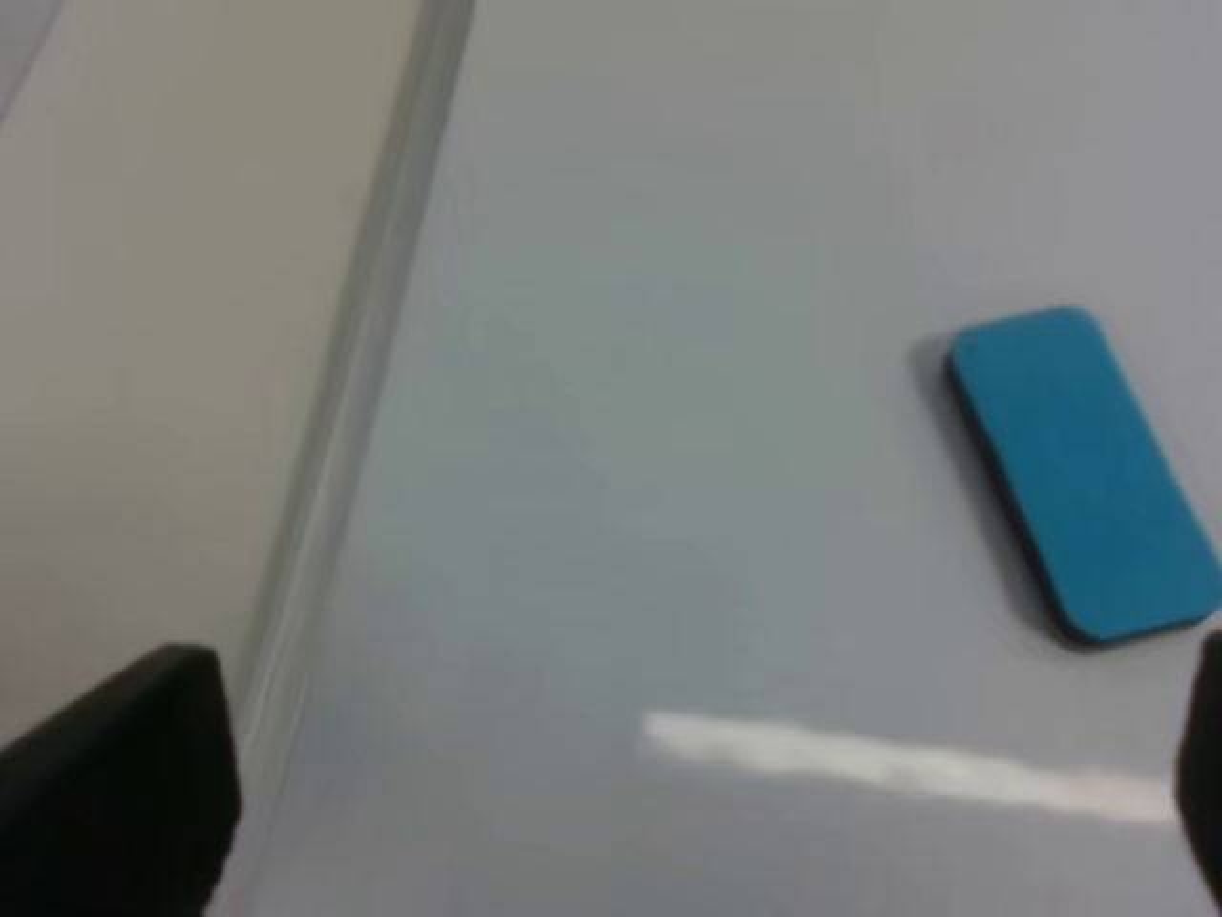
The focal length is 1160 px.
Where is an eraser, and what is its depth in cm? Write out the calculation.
Location: (1083, 472)
Endpoints: (1011, 317), (1154, 632)
Span in the image = sqrt((1154 - 1011)**2 + (632 - 317)**2) = 346 px
True span ~ 11.3 cm
Distance = focal length * true span / span in the image = 1160 * 11.3 / 346 = 37.9 cm
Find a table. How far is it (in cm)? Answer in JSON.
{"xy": [172, 287], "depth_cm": 45.9}
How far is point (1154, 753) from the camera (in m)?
0.349
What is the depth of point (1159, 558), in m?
0.360
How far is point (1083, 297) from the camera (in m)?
0.419
